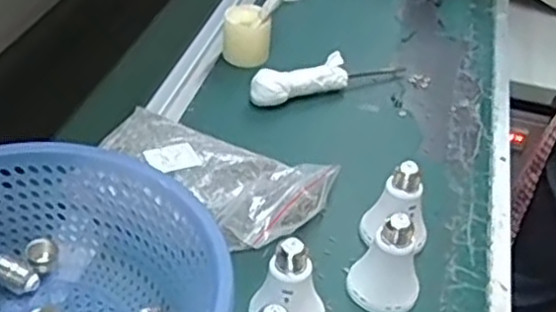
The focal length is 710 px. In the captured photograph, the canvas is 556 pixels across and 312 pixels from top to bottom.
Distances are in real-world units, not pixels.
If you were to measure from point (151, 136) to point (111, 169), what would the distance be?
141mm

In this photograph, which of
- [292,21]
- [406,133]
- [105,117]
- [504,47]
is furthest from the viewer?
[105,117]

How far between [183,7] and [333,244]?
2.698 feet

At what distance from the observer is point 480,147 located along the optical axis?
2.744 feet

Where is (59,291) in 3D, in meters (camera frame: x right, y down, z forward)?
(-0.187, 0.117, 0.618)

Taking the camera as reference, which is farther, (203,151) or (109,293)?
(203,151)

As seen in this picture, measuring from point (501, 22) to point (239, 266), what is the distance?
66.4 cm

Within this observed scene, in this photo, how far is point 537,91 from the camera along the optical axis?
1.077 meters

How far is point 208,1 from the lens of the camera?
1378 mm

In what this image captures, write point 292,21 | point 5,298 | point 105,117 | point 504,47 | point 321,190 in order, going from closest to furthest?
point 5,298 < point 321,190 < point 504,47 < point 292,21 < point 105,117

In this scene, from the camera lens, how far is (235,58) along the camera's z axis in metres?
0.933

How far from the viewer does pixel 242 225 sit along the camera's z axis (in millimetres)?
671

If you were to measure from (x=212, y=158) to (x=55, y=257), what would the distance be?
0.183 m

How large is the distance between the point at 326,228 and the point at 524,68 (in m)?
0.536

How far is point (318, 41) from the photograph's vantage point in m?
1.205

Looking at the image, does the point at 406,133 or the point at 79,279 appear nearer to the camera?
the point at 79,279

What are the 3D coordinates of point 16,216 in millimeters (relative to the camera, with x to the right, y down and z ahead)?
(-225, 52, 620)

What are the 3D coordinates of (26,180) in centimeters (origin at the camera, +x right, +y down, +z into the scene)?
(-21.3, 2.1, 60.8)

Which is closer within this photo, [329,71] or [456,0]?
[329,71]

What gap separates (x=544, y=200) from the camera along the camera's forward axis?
966mm

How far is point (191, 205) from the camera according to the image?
583 millimetres

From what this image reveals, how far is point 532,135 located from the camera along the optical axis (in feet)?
3.565

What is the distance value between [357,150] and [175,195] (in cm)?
30.4
